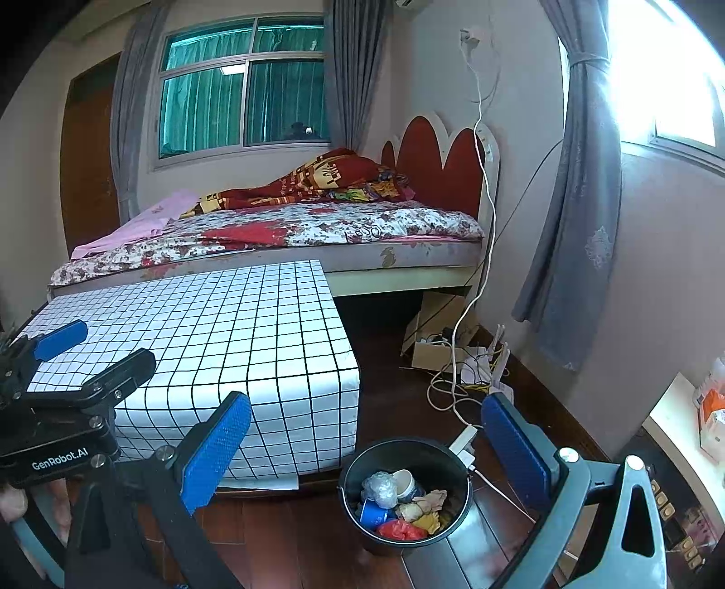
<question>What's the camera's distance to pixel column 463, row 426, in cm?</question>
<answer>Approx. 81.9 cm</answer>
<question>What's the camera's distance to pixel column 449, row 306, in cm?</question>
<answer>Approx. 119.7 cm</answer>
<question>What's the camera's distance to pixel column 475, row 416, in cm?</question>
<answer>Approx. 84.8 cm</answer>
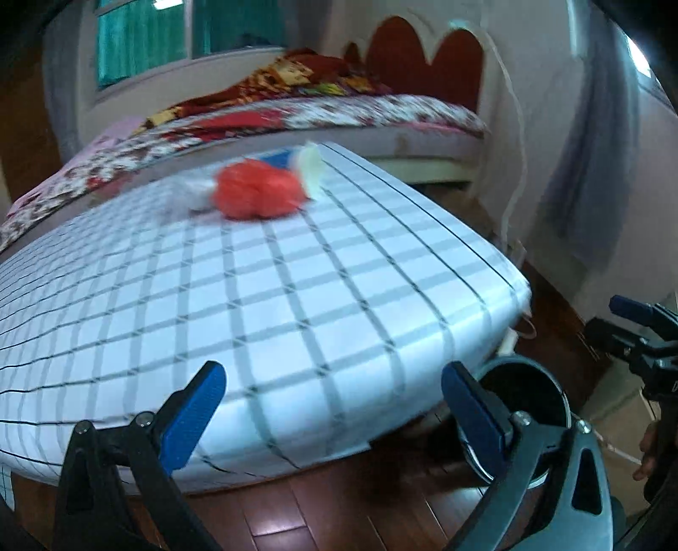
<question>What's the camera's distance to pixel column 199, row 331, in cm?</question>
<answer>Approx. 17.3 cm</answer>
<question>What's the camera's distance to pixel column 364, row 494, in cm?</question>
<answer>Approx. 40.0 cm</answer>
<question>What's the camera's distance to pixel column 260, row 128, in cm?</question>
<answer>Approx. 52.2 cm</answer>
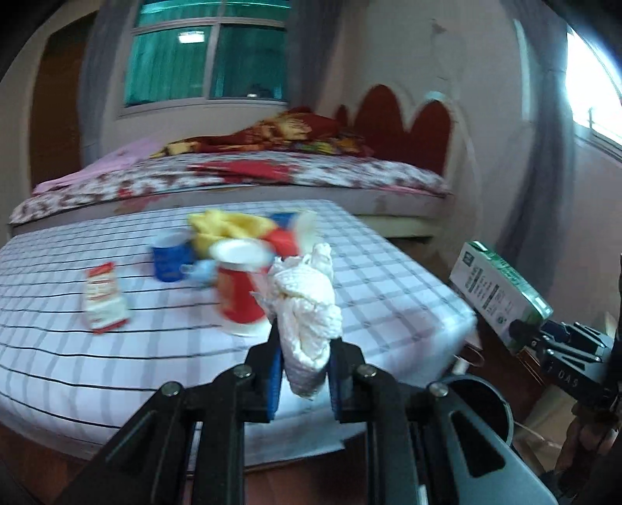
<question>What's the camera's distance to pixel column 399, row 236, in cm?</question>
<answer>Approx. 99.1 cm</answer>
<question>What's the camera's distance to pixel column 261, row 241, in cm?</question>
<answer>Approx. 23.7 cm</answer>
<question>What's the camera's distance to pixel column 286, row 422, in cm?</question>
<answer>Approx. 17.6 cm</answer>
